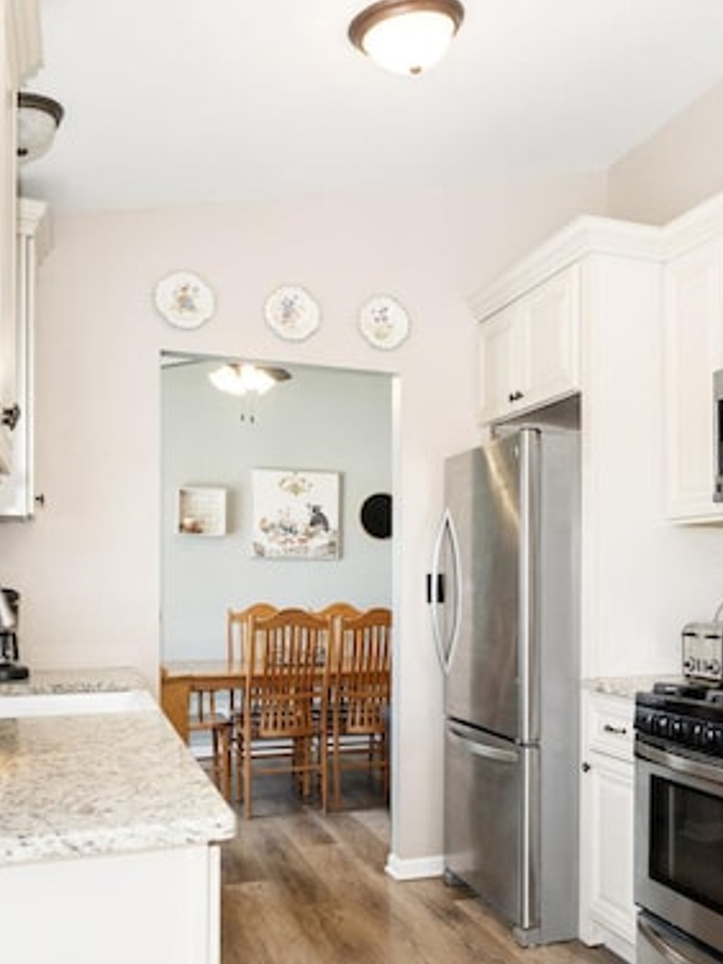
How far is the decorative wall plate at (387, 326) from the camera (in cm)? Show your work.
Edge pixels: (384, 295), (384, 351)
Real size ≈ 22.4 cm
Size in pixels = 351 − 295 = 56 px
Focal length ≈ 1050 px
Depth = focal length × real size / size in pixels = 1050 × 22.4 / 56 = 420.0 cm
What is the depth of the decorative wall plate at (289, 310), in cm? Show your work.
Edge pixels: (263, 314), (321, 314)
Real size ≈ 22.7 cm
Size in pixels = 321 − 263 = 58 px
Depth = focal length × real size / size in pixels = 1050 × 22.7 / 58 = 410.9 cm
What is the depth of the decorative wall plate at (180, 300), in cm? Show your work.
Edge pixels: (153, 301), (217, 301)
Real size ≈ 24.1 cm
Size in pixels = 217 − 153 = 64 px
Depth = focal length × real size / size in pixels = 1050 × 24.1 / 64 = 395.4 cm
